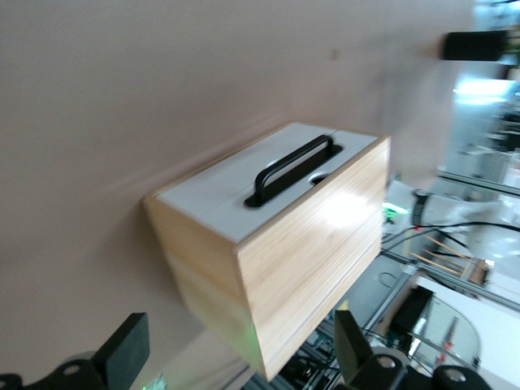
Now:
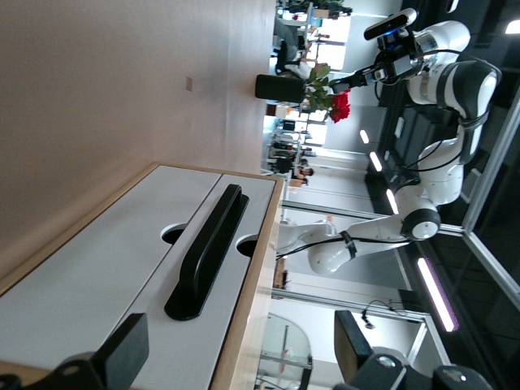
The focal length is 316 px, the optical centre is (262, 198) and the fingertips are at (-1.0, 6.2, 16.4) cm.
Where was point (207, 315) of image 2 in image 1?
[265, 209]
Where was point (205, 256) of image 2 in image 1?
[278, 178]
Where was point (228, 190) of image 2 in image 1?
[317, 139]
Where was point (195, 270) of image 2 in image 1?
[261, 181]
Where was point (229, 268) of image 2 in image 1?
[295, 189]
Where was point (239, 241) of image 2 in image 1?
[315, 176]
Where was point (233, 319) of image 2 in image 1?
[278, 215]
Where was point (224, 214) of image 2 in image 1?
[307, 156]
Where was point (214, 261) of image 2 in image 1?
[285, 183]
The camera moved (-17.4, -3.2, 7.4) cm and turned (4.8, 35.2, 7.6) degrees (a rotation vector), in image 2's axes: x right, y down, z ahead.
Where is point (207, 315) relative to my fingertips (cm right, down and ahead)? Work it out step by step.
Same point in image 1: (265, 209)
Lens distortion: small
Corrected for the turn = (265, 209) rotated by (-4.8, -35.2, -7.6) degrees = (47, 256)
Shift in x = 47 - 207 = -160 px
Pixels from centre = 47 - 262 = -215 px
Depth = (focal length * move right - pixels from centre * move ahead) / shift = (316 * (-17.4) - (-215) * 7.4) / (-160) = (-5498.4 - (-1591)) / (-160) = -3907.4 / (-160) = 24.4 cm
Right of the camera = (x - centre x) * depth / focal length = (207 - 262) * 24.4 / 316 = -4.2 cm
Down from the camera = (y - centre y) * depth / focal length = (315 - 198) * 24.4 / 316 = 9.0 cm
From the fingertips = (right, down, depth) - fingertips = (-4.2, 9.0, 24.4) - (-1.0, 6.2, 16.4) = (-3.2, 2.8, 8.0) cm
Between the fingers? no
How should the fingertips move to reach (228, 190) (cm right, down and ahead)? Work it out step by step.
Same point in image 1: (317, 139)
Lens distortion: small
Corrected for the turn = (317, 139) rotated by (-4.8, -35.2, -7.6) degrees = (106, 169)
Shift in x = 106 - 228 = -122 px
Pixels from centre = 106 - 262 = -156 px
Depth = (focal length * move right - pixels from centre * move ahead) / shift = (316 * (-17.4) - (-156) * 7.4) / (-122) = (-5498.4 - (-1154.4)) / (-122) = -4344 / (-122) = 35.6 cm
Right of the camera = (x - centre x) * depth / focal length = (228 - 262) * 35.6 / 316 = -3.8 cm
Down from the camera = (y - centre y) * depth / focal length = (190 - 198) * 35.6 / 316 = -0.9 cm
From the fingertips = (right, down, depth) - fingertips = (-3.8, -0.9, 35.6) - (-1.0, 6.2, 16.4) = (-2.8, -7.1, 19.2) cm
Between the fingers? no
